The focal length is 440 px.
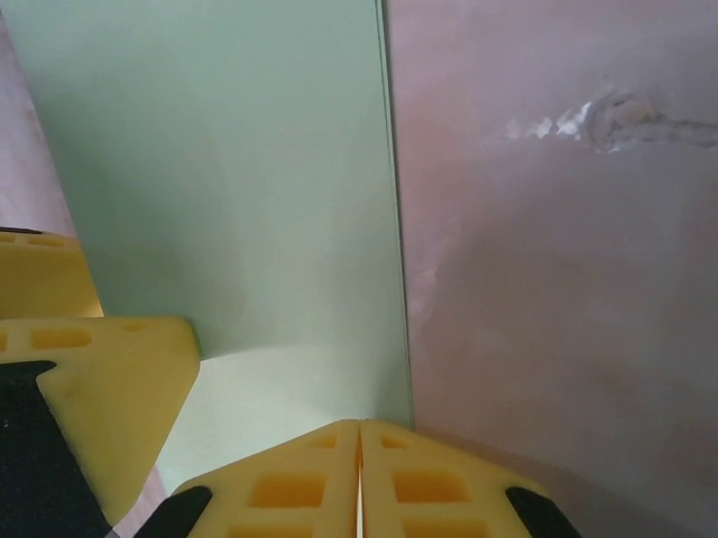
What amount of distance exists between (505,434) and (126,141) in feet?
0.306

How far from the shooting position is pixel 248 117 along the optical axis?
81 millimetres

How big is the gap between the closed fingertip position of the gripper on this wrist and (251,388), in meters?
0.033

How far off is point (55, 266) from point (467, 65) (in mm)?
130

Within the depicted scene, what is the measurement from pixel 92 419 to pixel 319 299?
4.4 centimetres

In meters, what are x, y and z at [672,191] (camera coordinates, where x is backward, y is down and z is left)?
(-0.052, -0.010, -0.037)

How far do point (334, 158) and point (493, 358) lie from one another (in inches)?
1.72

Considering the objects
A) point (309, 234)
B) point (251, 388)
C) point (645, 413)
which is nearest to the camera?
point (645, 413)

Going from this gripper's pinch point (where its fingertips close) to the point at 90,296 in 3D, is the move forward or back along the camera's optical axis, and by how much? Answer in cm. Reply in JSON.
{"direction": "forward", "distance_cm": 4.6}

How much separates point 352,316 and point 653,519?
0.058 metres

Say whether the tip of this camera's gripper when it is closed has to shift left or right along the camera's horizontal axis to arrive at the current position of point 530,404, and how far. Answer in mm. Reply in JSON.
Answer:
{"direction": "right", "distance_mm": 27}

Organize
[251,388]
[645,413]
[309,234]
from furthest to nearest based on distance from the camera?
[251,388]
[309,234]
[645,413]

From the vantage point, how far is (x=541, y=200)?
6.1cm

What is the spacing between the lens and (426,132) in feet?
0.225

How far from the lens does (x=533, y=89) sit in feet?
0.189

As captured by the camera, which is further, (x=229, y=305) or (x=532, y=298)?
(x=229, y=305)

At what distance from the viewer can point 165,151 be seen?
3.51 inches

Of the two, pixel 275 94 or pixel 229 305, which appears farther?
pixel 229 305

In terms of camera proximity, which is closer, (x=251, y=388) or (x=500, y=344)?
(x=500, y=344)

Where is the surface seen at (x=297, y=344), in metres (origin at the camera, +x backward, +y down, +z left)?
(-0.096, 0.015, 0.013)

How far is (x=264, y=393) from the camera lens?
10.9 cm

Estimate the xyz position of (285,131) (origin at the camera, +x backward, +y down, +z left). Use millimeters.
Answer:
(-79, -26, 13)

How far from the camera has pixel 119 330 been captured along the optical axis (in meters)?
0.090

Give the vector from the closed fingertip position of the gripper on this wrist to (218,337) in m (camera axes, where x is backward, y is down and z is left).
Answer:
(-0.013, -0.020, 0.035)

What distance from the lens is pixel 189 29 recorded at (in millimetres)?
81

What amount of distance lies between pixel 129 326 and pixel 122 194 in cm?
2.9

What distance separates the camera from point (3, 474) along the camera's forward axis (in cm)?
6.2
